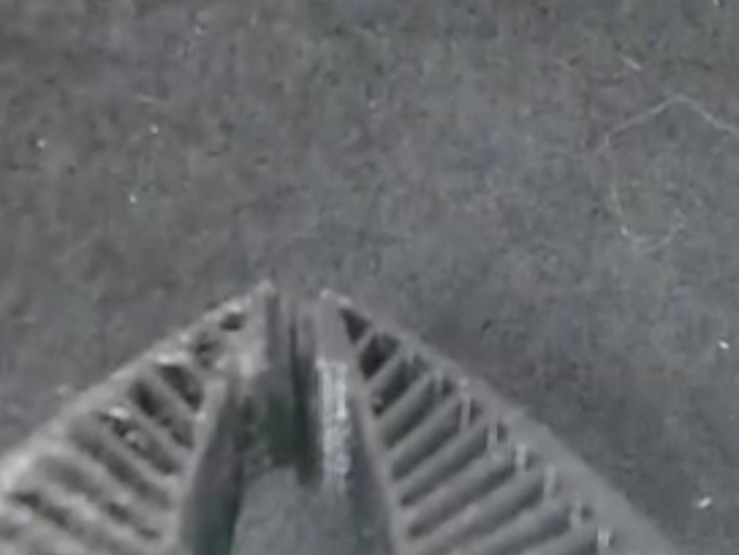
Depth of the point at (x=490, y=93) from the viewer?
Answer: around 6.6 inches
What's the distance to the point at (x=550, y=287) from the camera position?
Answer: around 6.5 inches
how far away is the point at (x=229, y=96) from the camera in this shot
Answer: around 6.4 inches
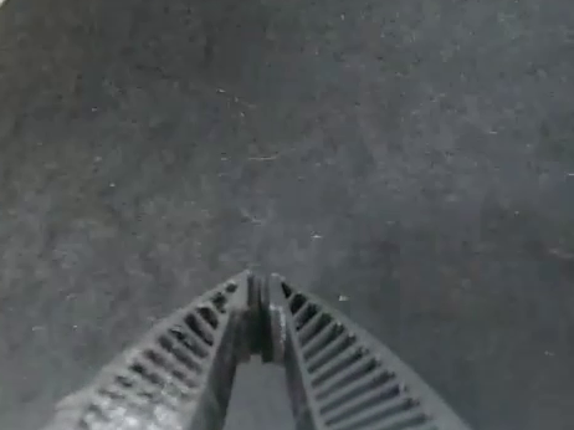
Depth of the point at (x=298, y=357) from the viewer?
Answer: around 4.1 inches
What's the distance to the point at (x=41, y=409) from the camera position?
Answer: around 6.8 inches
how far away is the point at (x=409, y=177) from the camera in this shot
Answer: around 7.1 inches
